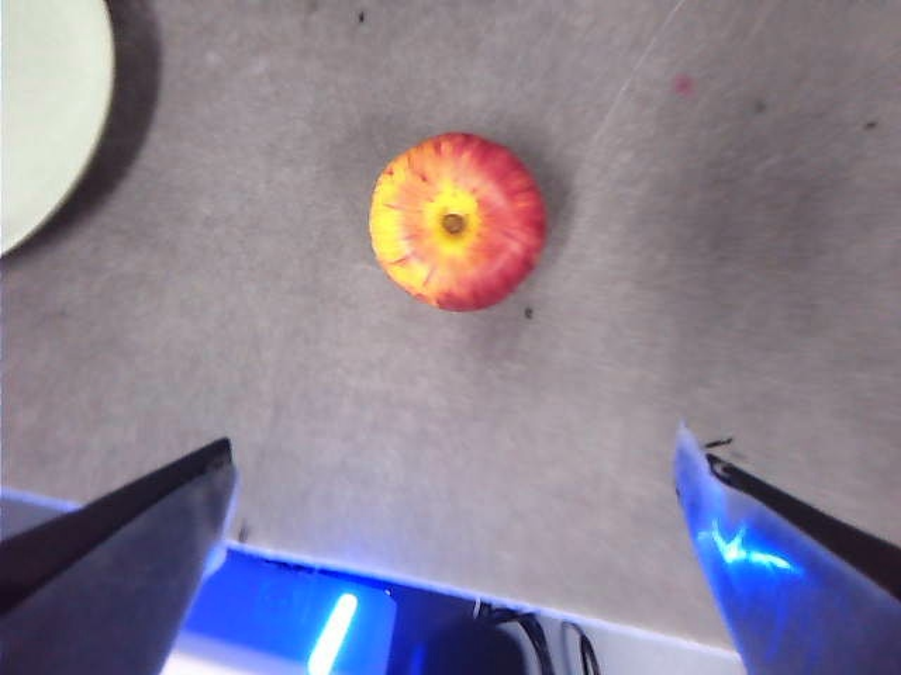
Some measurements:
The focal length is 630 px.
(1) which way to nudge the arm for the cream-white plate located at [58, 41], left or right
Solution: left
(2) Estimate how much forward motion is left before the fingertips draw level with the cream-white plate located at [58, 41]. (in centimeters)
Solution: 22.4 centimeters
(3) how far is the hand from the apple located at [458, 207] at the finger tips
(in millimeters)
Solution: 132 millimeters
